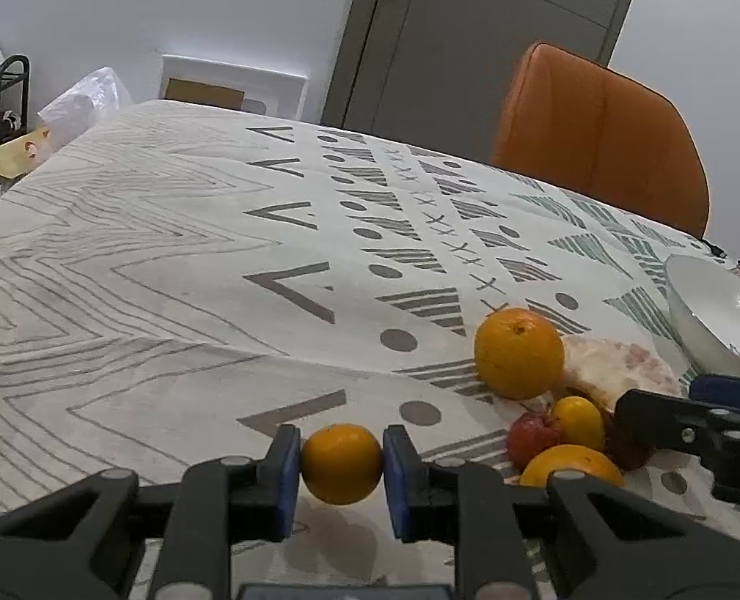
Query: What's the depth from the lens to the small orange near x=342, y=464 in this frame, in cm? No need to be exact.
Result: 13 cm from the camera.
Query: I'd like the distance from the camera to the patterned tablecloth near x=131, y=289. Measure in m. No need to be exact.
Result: Close to 0.23 m.
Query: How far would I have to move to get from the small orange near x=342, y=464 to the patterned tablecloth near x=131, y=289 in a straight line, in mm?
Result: ~146 mm
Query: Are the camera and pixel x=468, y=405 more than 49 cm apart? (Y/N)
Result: N
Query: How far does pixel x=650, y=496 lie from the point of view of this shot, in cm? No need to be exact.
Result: I'd estimate 21 cm.
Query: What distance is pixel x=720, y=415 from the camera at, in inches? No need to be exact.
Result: The camera is 6 in from pixel x=720, y=415.
